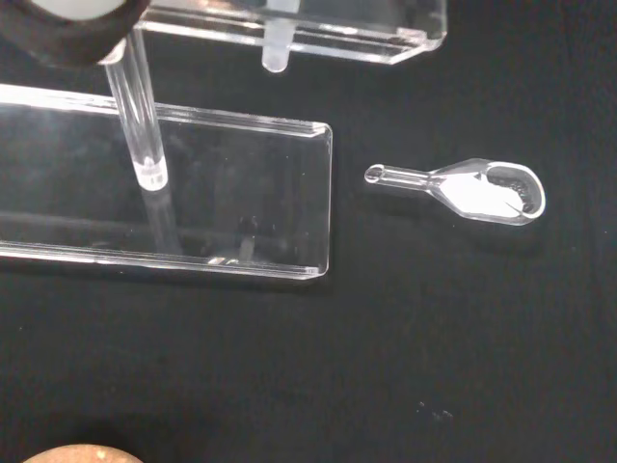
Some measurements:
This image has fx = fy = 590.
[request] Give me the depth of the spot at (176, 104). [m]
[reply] 0.346
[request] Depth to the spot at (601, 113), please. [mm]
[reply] 393
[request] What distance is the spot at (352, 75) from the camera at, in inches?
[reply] 14.7
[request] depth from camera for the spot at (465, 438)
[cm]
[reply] 30.5
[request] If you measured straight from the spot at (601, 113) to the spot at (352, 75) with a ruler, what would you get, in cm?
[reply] 16.8
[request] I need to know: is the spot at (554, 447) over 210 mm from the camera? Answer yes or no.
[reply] Yes.
